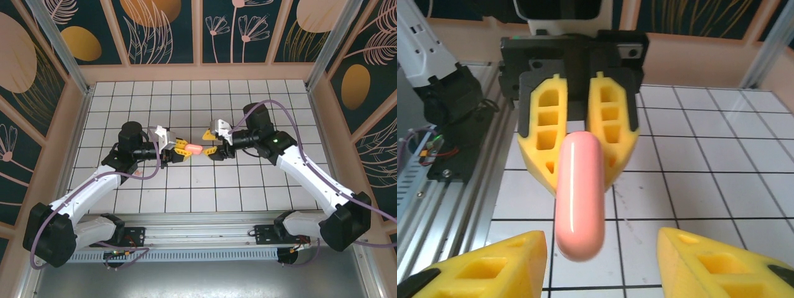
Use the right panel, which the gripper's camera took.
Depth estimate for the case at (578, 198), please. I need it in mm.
About 98 mm

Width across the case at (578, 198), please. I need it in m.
About 0.020 m

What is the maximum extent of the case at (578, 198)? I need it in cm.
About 5.4 cm

